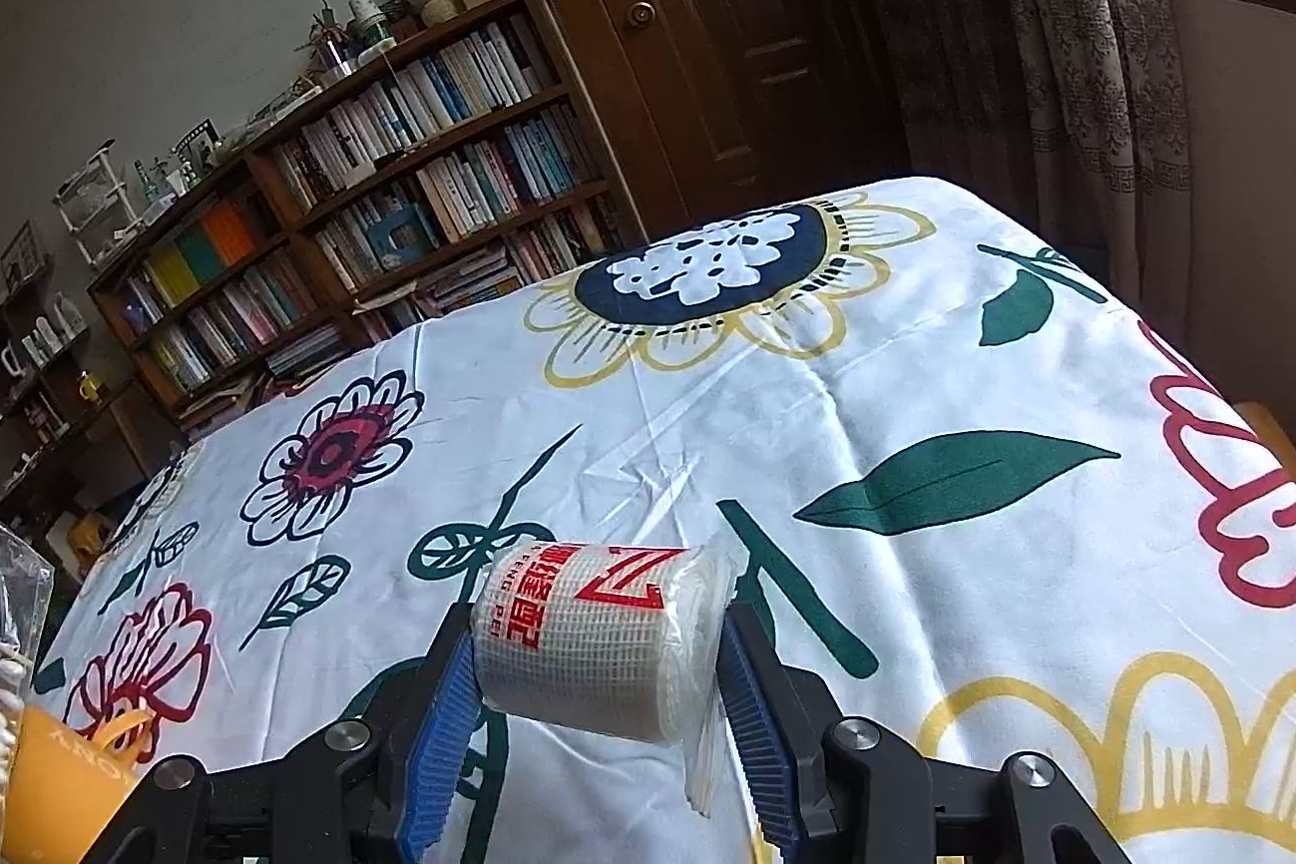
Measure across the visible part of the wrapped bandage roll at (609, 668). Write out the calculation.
True span ≈ 4.4 cm
Opposite edges: (474, 653), (715, 680)
Span in the image = sqrt((715 - 474)^2 + (680 - 653)^2) = 243 px
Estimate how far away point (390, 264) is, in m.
1.50
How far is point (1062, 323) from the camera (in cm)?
20.3
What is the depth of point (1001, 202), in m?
1.08
